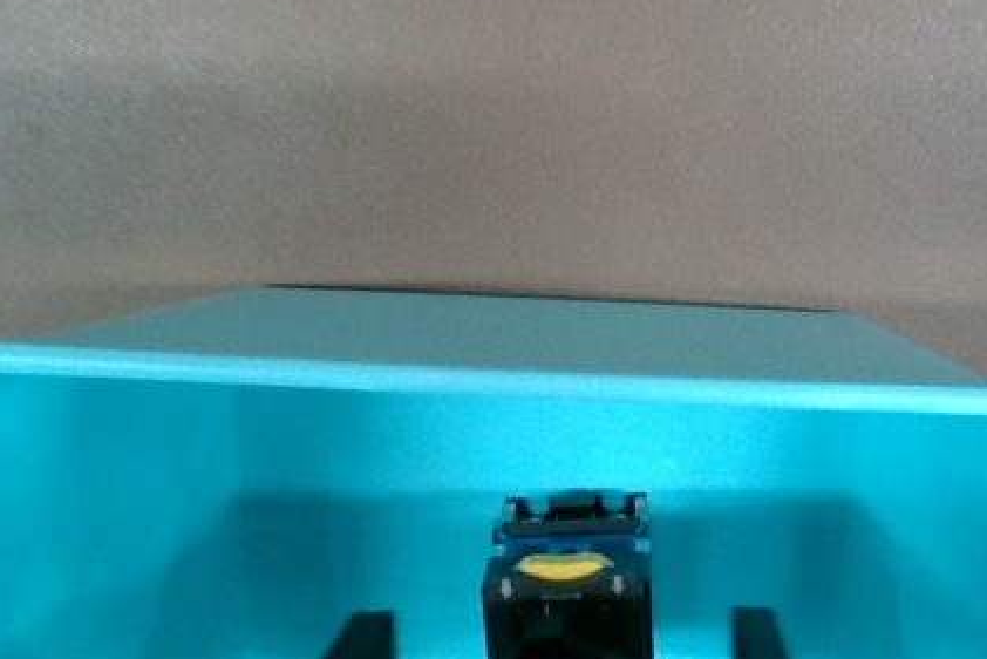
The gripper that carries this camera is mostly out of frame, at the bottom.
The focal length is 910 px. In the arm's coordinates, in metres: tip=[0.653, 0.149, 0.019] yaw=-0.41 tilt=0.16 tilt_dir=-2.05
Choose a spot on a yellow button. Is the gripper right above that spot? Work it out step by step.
Yellow button: pixel (549, 568)
Spot straight below the gripper: (574, 565)
Offset right in the image ≈ -0.002 m
Offset up in the image ≈ 0.021 m
Image right, in the arm's axes = (cos(yaw), sin(yaw)) = (cos(-0.41), sin(-0.41)) = (0.917, -0.399)
Image up, in the arm's axes = (-sin(yaw), cos(yaw)) = (0.399, 0.917)
Move = offset right * image right + offset up * image up = -0.002 * (0.917, -0.399) + 0.021 * (0.399, 0.917) = (0.007, 0.020) m
Goal = tip + move = (0.653, 0.149) + (0.007, 0.020) = (0.660, 0.169) m
Distance to move = sqrt(0.007^2 + 0.020^2) = 0.021 m
Lined up (within 0.02 m)? 0.021 >= 0.02, so no
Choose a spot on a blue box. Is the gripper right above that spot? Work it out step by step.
Blue box: pixel (174, 488)
Spot straight below the gripper: (574, 565)
Offset right in the image ≈ -0.072 m
Offset up in the image ≈ 0.029 m
Image right, in the arm's axes = (cos(yaw), sin(yaw)) = (cos(-0.41), sin(-0.41)) = (0.917, -0.399)
Image up, in the arm's axes = (-sin(yaw), cos(yaw)) = (0.399, 0.917)
Move = offset right * image right + offset up * image up = -0.072 * (0.917, -0.399) + 0.029 * (0.399, 0.917) = (-0.054, 0.055) m
Goal = tip + move = (0.653, 0.149) + (-0.054, 0.055) = (0.599, 0.204) m
Distance to move = sqrt((-0.054)^2 + 0.055^2) = 0.077 m
Lined up (within 0.02 m)? 0.077 >= 0.02, so no
